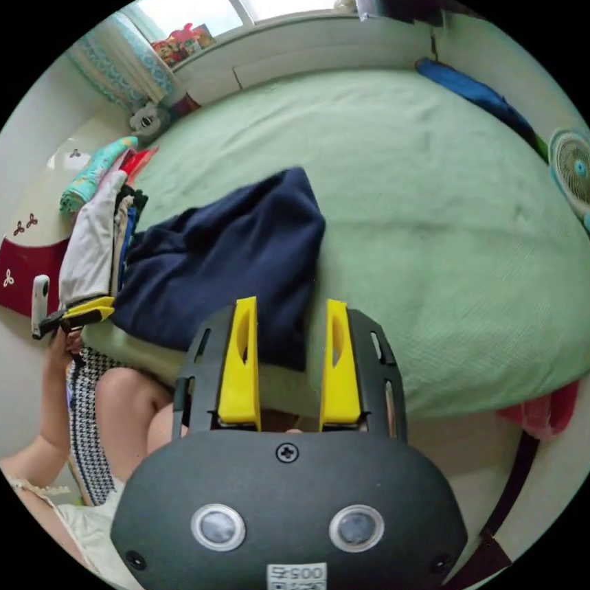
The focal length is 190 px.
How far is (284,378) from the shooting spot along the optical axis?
21.7cm

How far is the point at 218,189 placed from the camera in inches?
14.44

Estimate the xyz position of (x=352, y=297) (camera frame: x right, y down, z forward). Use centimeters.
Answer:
(6.5, 0.3, 21.4)

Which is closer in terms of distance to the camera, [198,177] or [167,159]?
[198,177]

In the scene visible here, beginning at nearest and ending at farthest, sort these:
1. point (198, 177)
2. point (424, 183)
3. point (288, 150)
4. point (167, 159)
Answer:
point (424, 183) < point (288, 150) < point (198, 177) < point (167, 159)

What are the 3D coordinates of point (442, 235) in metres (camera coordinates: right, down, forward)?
(0.196, -0.082, 0.206)

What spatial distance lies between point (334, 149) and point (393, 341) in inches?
13.54

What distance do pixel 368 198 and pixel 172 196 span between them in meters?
0.510

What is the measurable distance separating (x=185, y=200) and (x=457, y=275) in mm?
560

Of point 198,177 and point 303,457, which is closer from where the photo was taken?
point 303,457

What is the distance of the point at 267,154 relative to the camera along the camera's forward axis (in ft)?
1.180

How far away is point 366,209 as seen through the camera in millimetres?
242

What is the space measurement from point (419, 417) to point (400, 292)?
0.524 ft

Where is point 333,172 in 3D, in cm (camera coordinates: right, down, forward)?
(6.3, -20.2, 28.0)

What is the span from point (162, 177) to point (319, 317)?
75.8 cm

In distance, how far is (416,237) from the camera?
21.4 cm

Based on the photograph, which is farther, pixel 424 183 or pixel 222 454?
pixel 424 183

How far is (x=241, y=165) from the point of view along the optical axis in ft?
1.232

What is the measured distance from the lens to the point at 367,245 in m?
0.228

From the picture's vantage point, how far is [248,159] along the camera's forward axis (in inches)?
14.87

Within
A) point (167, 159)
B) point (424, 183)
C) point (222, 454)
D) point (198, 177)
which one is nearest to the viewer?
point (222, 454)

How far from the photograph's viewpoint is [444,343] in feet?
0.567

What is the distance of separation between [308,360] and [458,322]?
18.5cm
